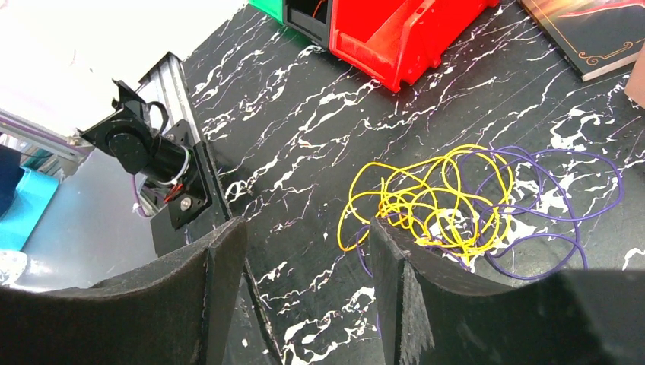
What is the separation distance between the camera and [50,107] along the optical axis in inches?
13.73

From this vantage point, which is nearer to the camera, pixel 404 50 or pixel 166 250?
pixel 404 50

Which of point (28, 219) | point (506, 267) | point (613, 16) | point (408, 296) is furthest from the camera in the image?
point (28, 219)

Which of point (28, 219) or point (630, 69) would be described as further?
point (28, 219)

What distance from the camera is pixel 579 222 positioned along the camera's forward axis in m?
0.244

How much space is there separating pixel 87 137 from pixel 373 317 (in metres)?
0.375

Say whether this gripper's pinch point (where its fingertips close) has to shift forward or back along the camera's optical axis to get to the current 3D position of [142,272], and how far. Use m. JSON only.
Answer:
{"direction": "back", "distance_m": 0.067}

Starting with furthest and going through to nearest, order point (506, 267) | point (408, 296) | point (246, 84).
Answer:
1. point (246, 84)
2. point (506, 267)
3. point (408, 296)

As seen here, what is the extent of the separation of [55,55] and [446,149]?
1.297 ft

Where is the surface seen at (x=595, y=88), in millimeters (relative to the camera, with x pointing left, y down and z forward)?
(-229, -82, 274)

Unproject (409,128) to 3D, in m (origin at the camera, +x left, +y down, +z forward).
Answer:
(-0.090, -0.060, 0.345)

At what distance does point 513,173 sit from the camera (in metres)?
0.279

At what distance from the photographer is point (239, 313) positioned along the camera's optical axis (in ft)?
1.169

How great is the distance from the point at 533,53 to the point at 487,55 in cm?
4.0

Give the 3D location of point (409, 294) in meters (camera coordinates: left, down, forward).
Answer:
(-0.022, 0.028, 0.085)

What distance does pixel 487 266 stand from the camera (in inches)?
10.29

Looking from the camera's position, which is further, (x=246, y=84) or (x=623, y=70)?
(x=246, y=84)

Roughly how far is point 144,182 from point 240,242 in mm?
472

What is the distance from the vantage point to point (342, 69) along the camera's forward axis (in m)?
0.428

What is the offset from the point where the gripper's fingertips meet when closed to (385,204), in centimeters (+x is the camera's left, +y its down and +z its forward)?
(-6.9, 0.0, 17.5)

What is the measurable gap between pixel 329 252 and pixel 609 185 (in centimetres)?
23.6

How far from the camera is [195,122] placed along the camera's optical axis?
1.794 ft

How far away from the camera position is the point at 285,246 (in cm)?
36.2

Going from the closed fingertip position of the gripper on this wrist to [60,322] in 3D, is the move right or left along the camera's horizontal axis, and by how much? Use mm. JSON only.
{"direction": "left", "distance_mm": 30}

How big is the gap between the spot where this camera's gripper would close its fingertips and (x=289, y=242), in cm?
21.8

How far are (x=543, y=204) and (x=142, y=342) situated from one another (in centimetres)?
28.9

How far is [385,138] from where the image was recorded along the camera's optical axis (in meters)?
0.355
